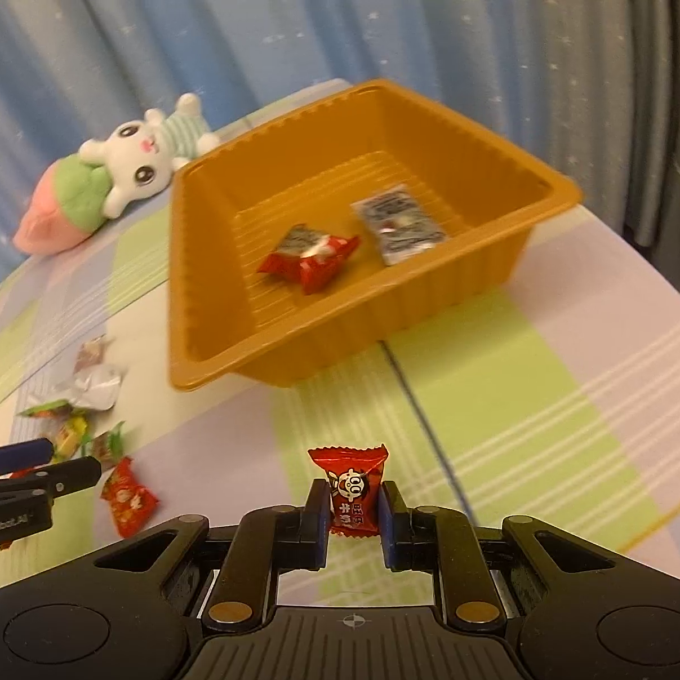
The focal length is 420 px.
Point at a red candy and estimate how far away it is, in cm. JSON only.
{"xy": [348, 484], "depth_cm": 13.9}
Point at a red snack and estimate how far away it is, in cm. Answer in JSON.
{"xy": [311, 260], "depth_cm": 25.1}
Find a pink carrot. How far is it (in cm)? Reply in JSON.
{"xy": [101, 180], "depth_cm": 44.9}
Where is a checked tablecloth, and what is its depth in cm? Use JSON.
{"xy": [551, 406], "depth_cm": 18.4}
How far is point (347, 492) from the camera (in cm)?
13.8
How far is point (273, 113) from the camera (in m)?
0.549
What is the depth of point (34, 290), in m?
0.497
